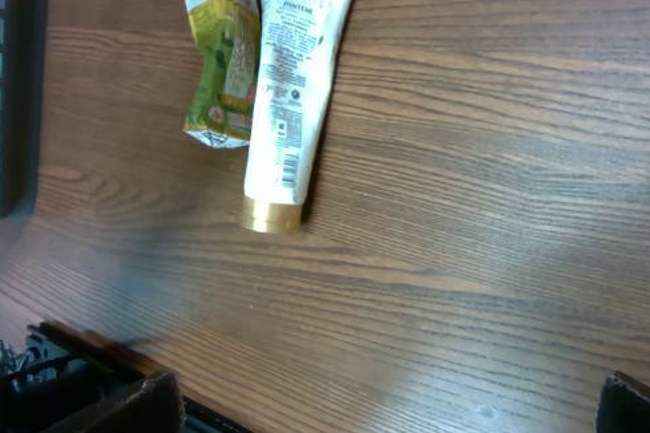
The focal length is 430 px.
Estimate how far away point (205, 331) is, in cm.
43.8
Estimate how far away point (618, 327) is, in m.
0.28
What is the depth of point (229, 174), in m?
0.41
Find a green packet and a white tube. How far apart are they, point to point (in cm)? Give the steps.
Green packet: at (223, 110), depth ≈ 35.9 cm
White tube: at (301, 21), depth ≈ 32.2 cm
Offset across the image ≈ 9.1 cm
Depth offset = 35.9 - 32.2 = 3.7 cm
Total distance = √(offset across the image² + depth offset²) = √(9.1² + 3.7²) = 9.8 cm
